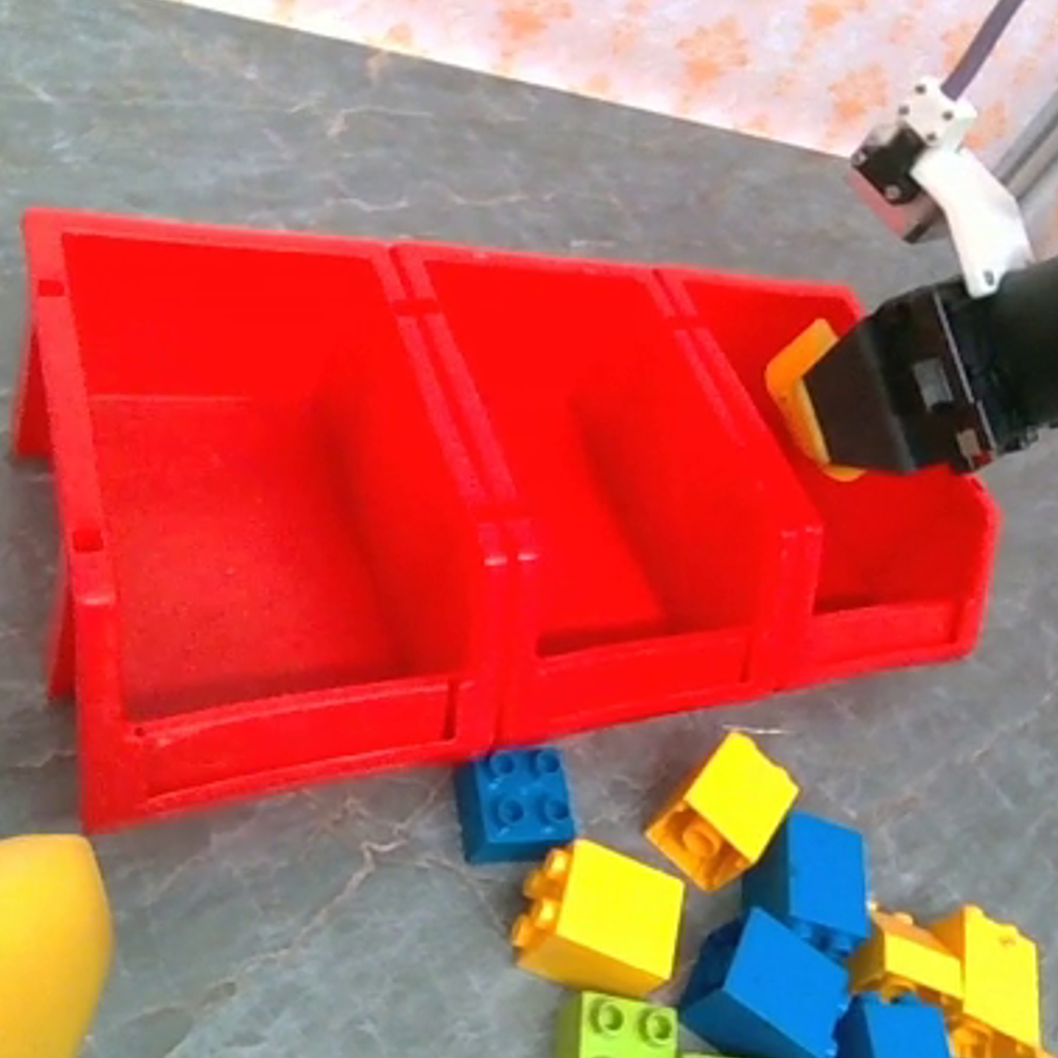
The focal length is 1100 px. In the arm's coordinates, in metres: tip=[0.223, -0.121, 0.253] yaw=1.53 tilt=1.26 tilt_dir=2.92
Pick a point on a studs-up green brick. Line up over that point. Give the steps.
Studs-up green brick: at (619, 1042)
Going straight down, the gripper lands: below the picture
Gap right in the picture: about 0.114 m
Gap up in the picture: about 0.062 m
Picture right, in the arm's axes = (cos(yaw), sin(yaw)) = (cos(1.53), sin(1.53)) = (0.041, 0.999)
Picture up, in the arm's axes = (-sin(yaw), cos(yaw)) = (-0.999, 0.041)
Move = gap right * picture right + gap up * picture up = 0.114 * (0.041, 0.999) + 0.062 * (-0.999, 0.041) = (-0.057, 0.116) m
New position = tip + move = (0.223, -0.121) + (-0.057, 0.116) = (0.166, -0.005) m
Length of the move = sqrt((-0.057)^2 + 0.116^2) = 0.129 m
Lined up before the move (within 0.02 m)? 0.129 >= 0.02, so no
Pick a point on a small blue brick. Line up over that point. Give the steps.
Small blue brick: at (513, 804)
Going straight down, the gripper lands: below the picture
Gap right in the picture: about 0.074 m
Gap up in the picture: about 0.126 m
Picture right, in the arm's axes = (cos(yaw), sin(yaw)) = (cos(1.53), sin(1.53)) = (0.041, 0.999)
Picture up, in the arm's axes = (-sin(yaw), cos(yaw)) = (-0.999, 0.041)
Move = gap right * picture right + gap up * picture up = 0.074 * (0.041, 0.999) + 0.126 * (-0.999, 0.041) = (-0.123, 0.079) m
New position = tip + move = (0.223, -0.121) + (-0.123, 0.079) = (0.100, -0.042) m
Length of the move = sqrt((-0.123)^2 + 0.079^2) = 0.146 m
Lined up before the move (within 0.02 m)? 0.146 >= 0.02, so no
